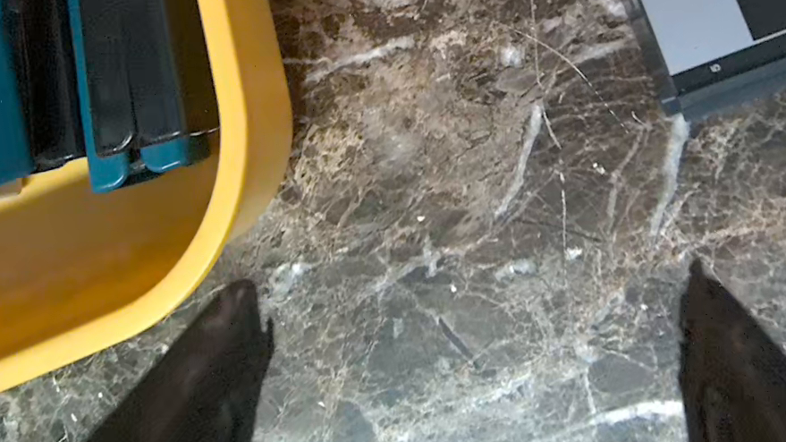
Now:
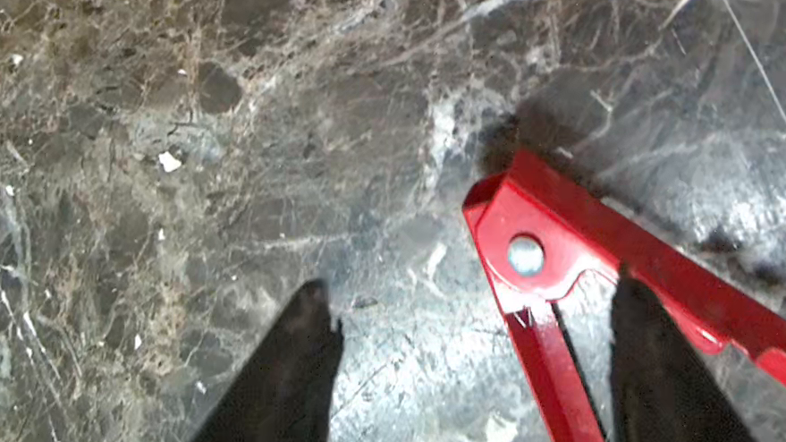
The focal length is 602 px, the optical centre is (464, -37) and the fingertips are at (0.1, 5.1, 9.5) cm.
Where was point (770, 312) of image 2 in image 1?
out of view
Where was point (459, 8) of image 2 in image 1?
[588, 411]
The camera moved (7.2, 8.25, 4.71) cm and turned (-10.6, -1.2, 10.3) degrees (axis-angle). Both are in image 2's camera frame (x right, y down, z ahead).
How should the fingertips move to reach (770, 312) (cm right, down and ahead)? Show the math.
In image 1: out of view, so can't triangulate
Estimated depth: about 16.5 cm
Right of the camera: about 8.4 cm
Down from the camera: about 8.9 cm
Offset = (right, down, depth) - fingertips = (8.4, 8.9, 16.5) - (0.1, 5.1, 9.5) = (8.3, 3.8, 7.0) cm
Between the fingers? no
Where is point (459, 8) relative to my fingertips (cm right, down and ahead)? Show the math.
In image 1: (588, 411)
Lens distortion: small, but non-square pixels can throw off triangulation
Estimated depth: about 18.6 cm
Right of the camera = (x - centre x) * depth / focal length = (459 - 464) * 18.6 / 602 = -0.2 cm
Down from the camera = (y - centre y) * depth / focal length = (8 - (-37)) * 18.6 / 602 = 1.4 cm
Offset = (right, down, depth) - fingertips = (-0.2, 1.4, 18.6) - (0.1, 5.1, 9.5) = (-0.3, -3.7, 9.1) cm
Between the fingers? no
